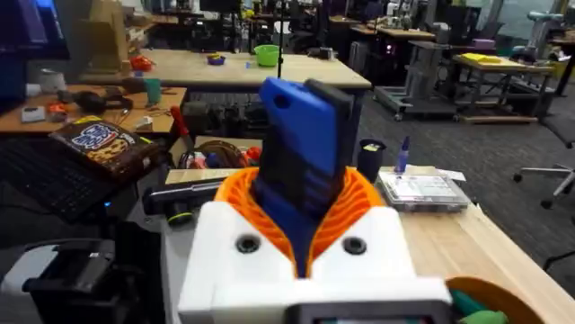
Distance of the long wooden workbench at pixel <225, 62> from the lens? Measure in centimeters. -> 316.4 cm
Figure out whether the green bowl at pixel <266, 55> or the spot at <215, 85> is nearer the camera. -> The spot at <215, 85>
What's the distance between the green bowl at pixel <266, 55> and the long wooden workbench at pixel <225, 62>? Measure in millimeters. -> 409 mm
